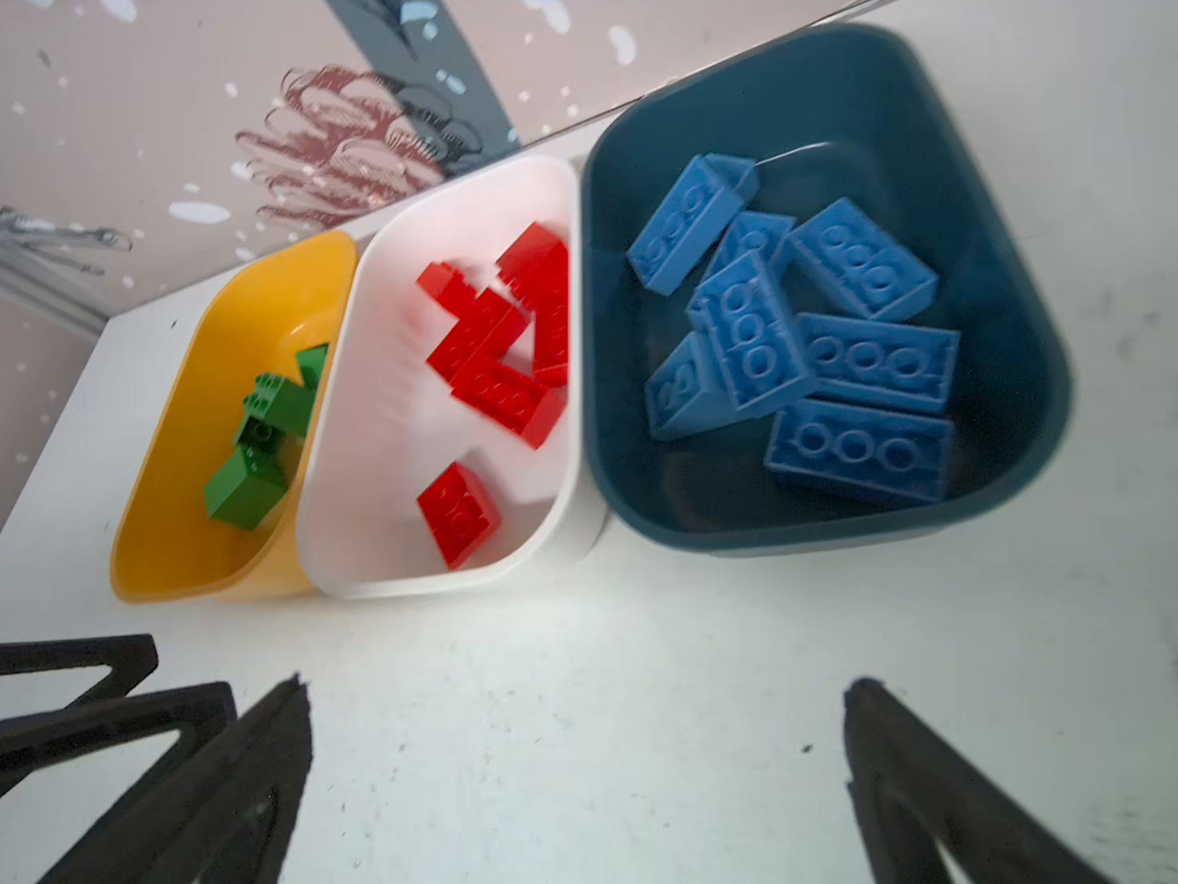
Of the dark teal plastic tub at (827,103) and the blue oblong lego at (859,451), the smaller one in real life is the blue oblong lego.
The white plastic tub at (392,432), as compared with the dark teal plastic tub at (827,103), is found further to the left in the image.
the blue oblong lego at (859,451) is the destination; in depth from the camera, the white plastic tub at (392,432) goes closer
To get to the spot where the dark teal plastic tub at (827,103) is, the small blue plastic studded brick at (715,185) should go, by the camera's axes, 0.065 m right, 0.048 m up and 0.015 m forward.
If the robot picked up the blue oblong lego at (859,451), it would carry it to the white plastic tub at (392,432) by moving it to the left in the frame.
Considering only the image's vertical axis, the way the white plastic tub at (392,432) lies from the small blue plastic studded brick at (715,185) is down.
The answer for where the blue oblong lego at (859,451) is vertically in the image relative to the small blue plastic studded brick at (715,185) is down.
